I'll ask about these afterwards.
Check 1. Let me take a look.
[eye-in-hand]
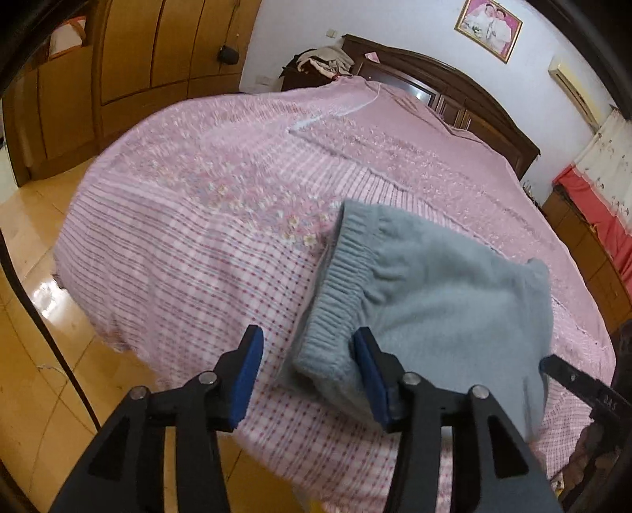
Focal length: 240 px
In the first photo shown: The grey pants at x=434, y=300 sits 143 millimetres from the camera.
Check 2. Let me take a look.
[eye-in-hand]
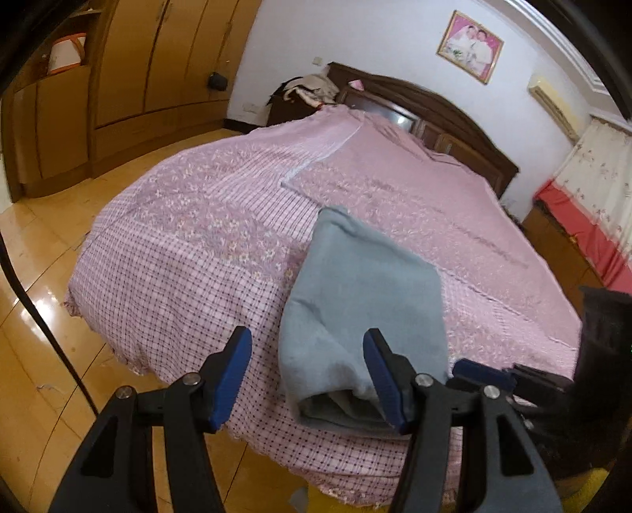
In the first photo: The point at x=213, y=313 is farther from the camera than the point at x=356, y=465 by 50 millimetres.
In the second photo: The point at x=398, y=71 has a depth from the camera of 1474 millimetres.
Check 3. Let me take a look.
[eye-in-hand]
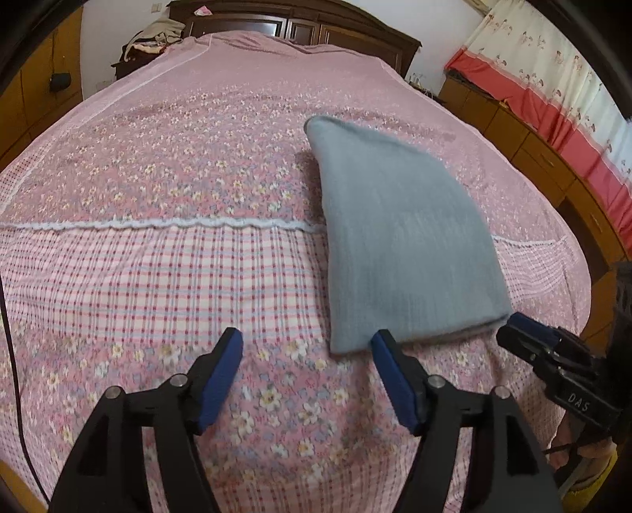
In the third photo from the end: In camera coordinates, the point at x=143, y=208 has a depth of 158 millimetres.
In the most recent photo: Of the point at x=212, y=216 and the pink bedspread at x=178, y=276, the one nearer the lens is the pink bedspread at x=178, y=276.
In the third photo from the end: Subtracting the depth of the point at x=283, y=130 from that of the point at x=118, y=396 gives 122 millimetres.
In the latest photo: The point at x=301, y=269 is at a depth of 146 millimetres.
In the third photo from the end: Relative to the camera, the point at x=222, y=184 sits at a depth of 184 millimetres.
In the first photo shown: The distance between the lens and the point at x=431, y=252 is 151 millimetres.
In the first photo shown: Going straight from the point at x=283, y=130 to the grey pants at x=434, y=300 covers 255 millimetres.
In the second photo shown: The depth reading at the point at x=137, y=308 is 198 millimetres.
